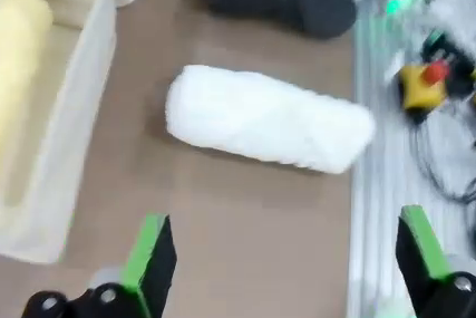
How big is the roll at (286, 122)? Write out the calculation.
Real size: about 22.1 cm
Opposite edges: (167, 96), (369, 141)
Size in pixels = sqrt((369 - 167)^2 + (141 - 96)^2) = 207 px
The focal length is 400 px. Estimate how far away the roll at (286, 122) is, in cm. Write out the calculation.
Distance from the camera = focal length * real size / size in pixels = 400 * 22.1 / 207 = 42.7 cm
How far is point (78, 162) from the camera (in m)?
0.35
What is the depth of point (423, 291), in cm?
10.4
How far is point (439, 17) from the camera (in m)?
0.88
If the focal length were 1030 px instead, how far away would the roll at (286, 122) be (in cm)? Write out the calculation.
Distance from the camera = focal length * real size / size in pixels = 1030 * 22.1 / 207 = 110.0 cm
